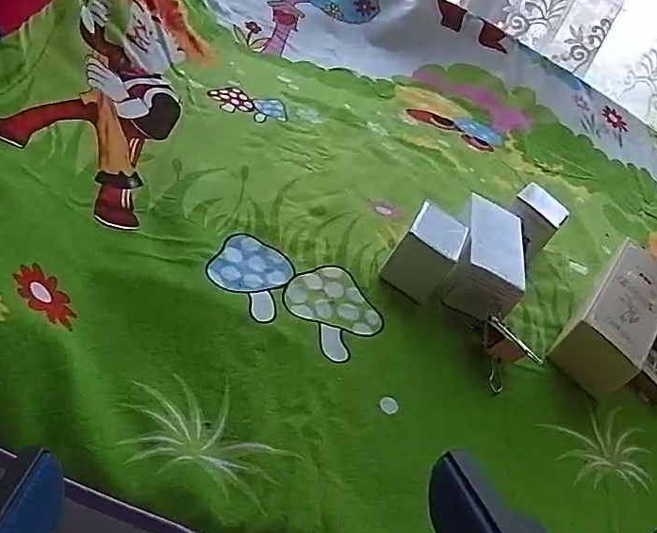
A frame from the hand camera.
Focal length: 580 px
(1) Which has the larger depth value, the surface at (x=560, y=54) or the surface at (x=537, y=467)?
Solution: the surface at (x=560, y=54)
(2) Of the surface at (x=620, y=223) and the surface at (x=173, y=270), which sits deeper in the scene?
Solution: the surface at (x=620, y=223)
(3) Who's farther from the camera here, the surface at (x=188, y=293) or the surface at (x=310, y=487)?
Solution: the surface at (x=188, y=293)
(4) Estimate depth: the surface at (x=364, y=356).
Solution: approx. 30.7 cm
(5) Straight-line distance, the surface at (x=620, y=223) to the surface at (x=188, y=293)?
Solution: approx. 48.3 cm
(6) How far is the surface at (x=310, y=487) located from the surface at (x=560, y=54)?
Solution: approx. 68.6 cm
